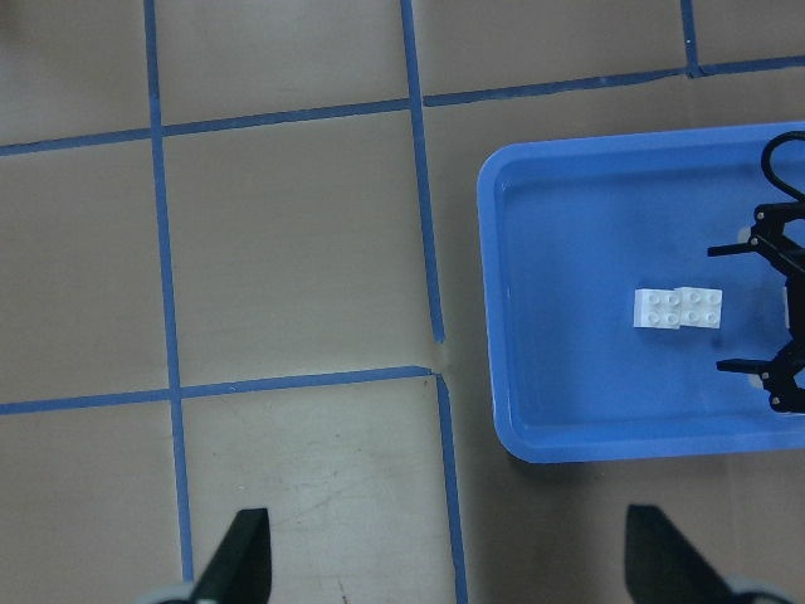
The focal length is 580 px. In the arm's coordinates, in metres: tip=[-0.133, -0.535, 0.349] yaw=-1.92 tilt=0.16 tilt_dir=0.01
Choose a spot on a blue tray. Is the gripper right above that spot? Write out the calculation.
Blue tray: at (591, 220)
Spot straight below the gripper: (443, 387)
Error right in the picture ≈ 0.132 m
Error up in the picture ≈ 0.145 m
Picture right, in the arm's axes = (cos(yaw), sin(yaw)) = (cos(-1.92), sin(-1.92)) = (-0.342, -0.940)
Picture up, in the arm's axes = (-sin(yaw), cos(yaw)) = (0.940, -0.342)
Move = error right × picture right + error up × picture up = 0.132 × (-0.342, -0.940) + 0.145 × (0.940, -0.342) = (0.091, -0.174) m
Target = tip + move = (-0.133, -0.535) + (0.091, -0.174) = (-0.042, -0.709) m
Distance to move = √(0.091² + (-0.174)²) = 0.196 m
Lined up (within 0.02 m)? 0.196 ≥ 0.02, so no
